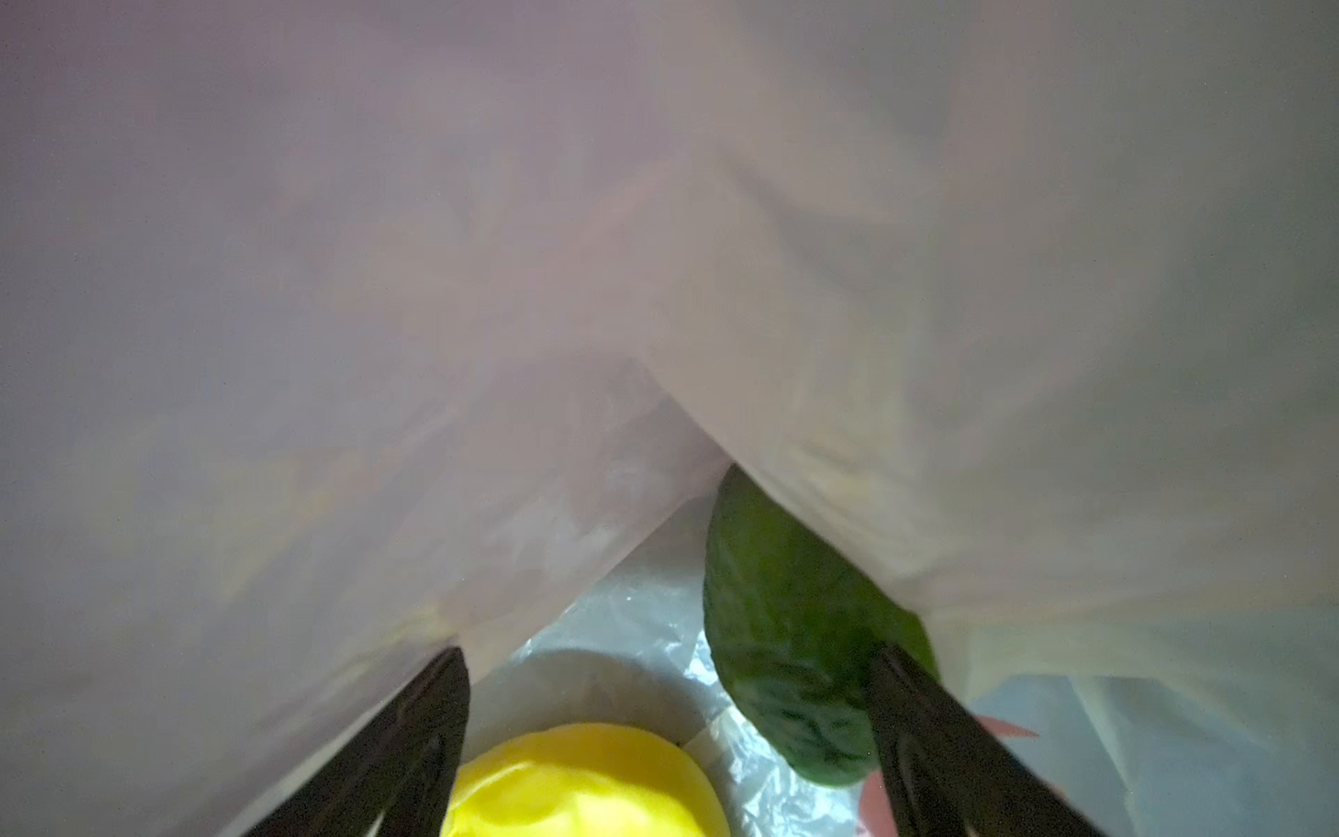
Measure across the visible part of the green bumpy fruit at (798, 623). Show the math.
Physical size ≈ 3.9 cm
Edge pixels: (734, 701), (849, 563)
Size in the image = √((849 - 734)² + (701 - 563)²) = 180 px
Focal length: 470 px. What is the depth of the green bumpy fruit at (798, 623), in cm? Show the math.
Distance = focal length × physical size / size in the image = 470 × 3.9 / 180 = 10.2 cm
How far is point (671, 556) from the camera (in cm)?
15.7
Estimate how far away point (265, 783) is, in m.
0.179
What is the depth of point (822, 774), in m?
0.104
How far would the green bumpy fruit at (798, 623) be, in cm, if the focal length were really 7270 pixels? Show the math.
Distance = focal length × physical size / size in the image = 7270 × 3.9 / 180 = 157.5 cm
